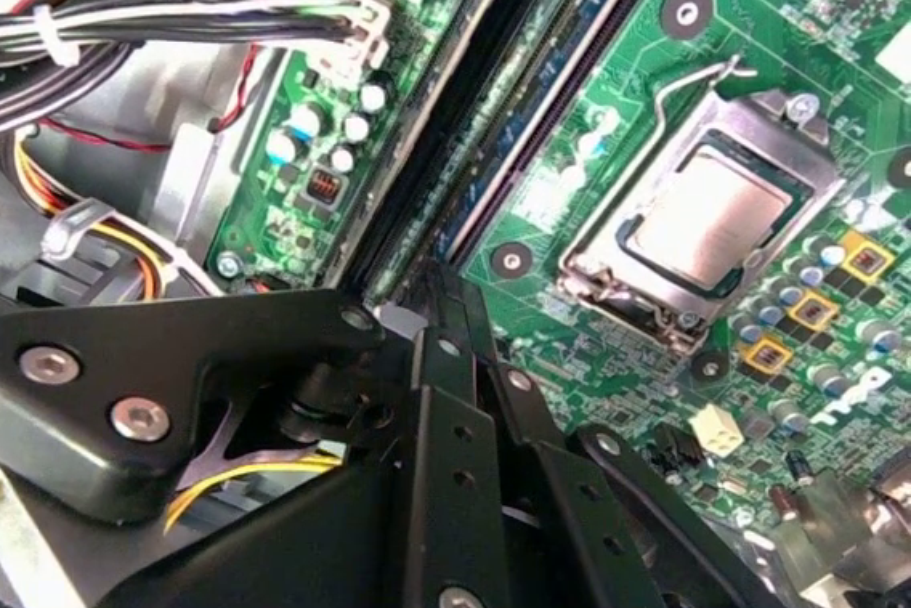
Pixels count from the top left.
For a 2.8 centimetres opening, is the processor socket located at (695, 220) narrow enough?
Nope
How far from the camera would you say the processor socket located at (695, 220) is, in centimetres? No need to be exact. Say it as you would aloud.
Seventeen centimetres
